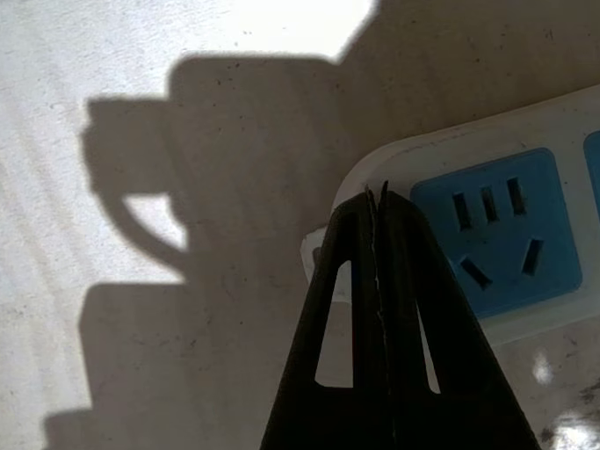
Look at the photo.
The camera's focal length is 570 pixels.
The z-distance from the camera to the surface at x=151, y=5 is 0.152 meters.
In terms of distance to the camera, between the white power strip seen at x=543, y=126 and the surface at x=261, y=242 the larger belongs to the surface at x=261, y=242.
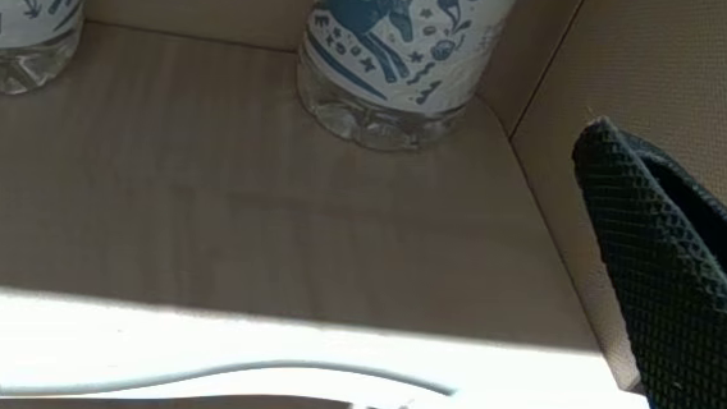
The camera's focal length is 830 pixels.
The z-distance from the camera to the surface at x=412, y=27 is 0.321 meters.
In terms of distance to the camera, between the surface at x=222, y=262 and the surface at x=196, y=72 the larger belongs to the surface at x=196, y=72.
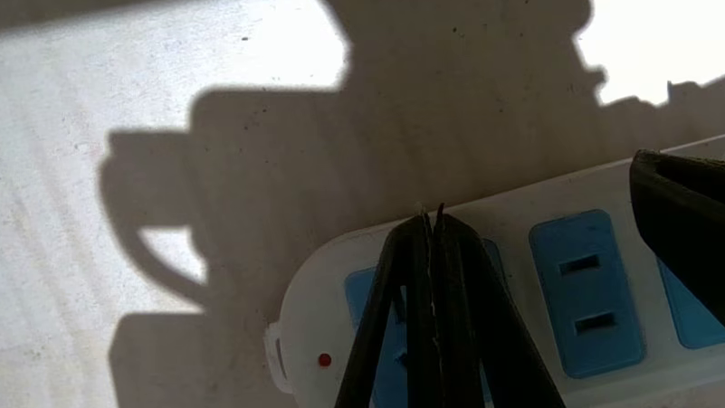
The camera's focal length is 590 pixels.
The z-distance from the camera to the surface at x=488, y=147 is 0.166 meters.
